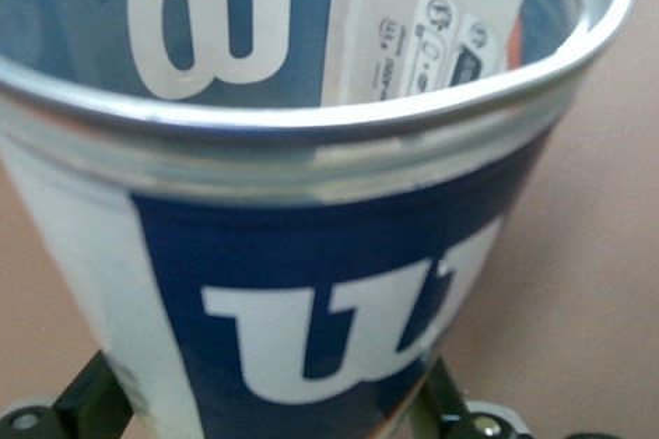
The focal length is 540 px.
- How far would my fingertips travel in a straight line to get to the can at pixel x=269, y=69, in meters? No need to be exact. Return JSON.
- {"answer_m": 0.09}
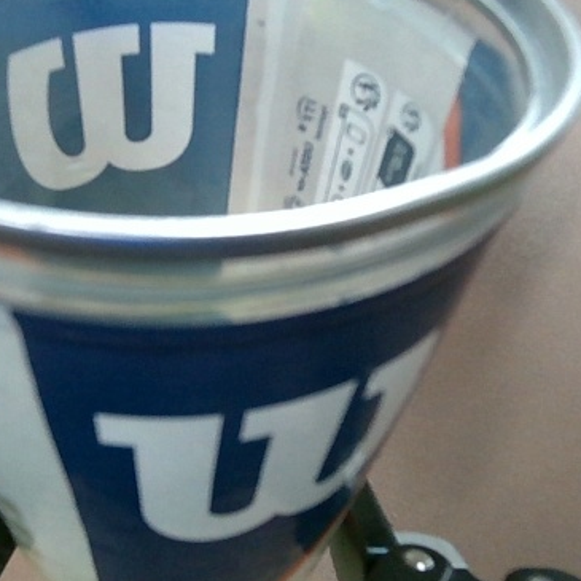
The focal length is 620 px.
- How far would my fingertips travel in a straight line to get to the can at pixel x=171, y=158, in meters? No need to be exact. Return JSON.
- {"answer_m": 0.09}
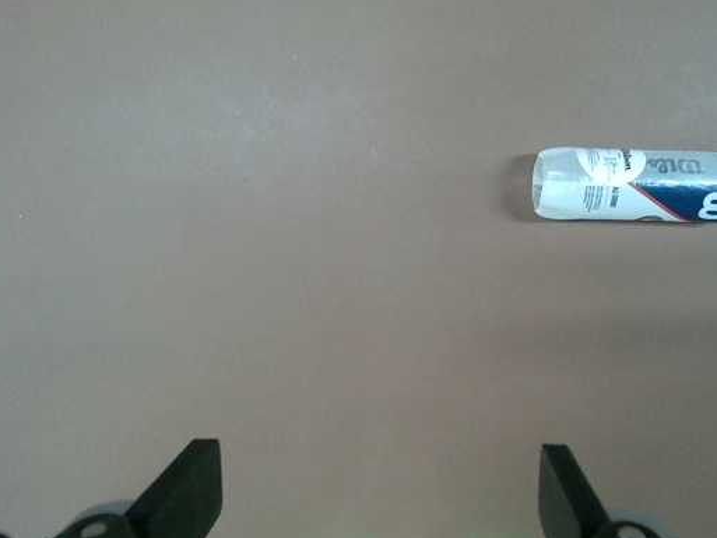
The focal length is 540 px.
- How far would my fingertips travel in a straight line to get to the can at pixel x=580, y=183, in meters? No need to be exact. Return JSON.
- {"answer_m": 0.44}
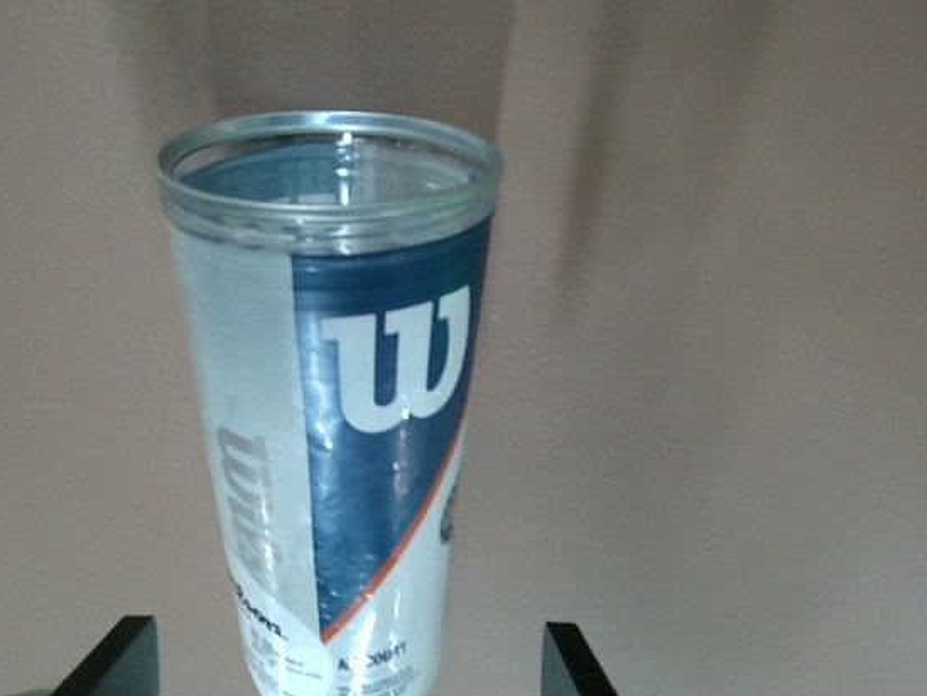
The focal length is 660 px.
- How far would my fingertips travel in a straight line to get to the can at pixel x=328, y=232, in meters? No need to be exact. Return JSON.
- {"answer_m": 0.11}
